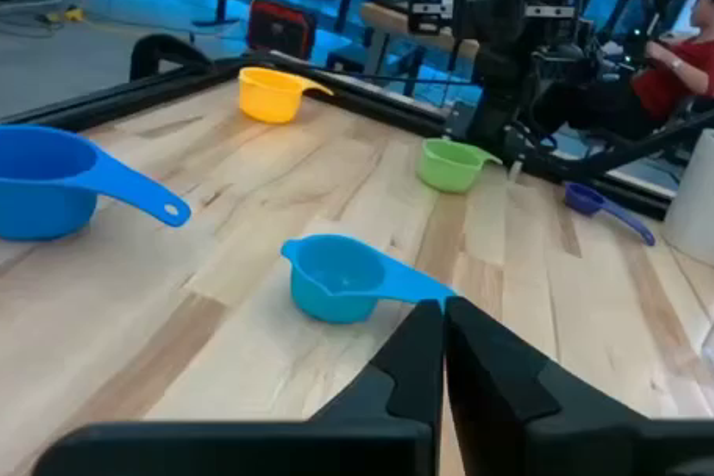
Prompt: Align with the blue measuring cup at x=19, y=201: left or right?
[1] left [2] right
Response: 1

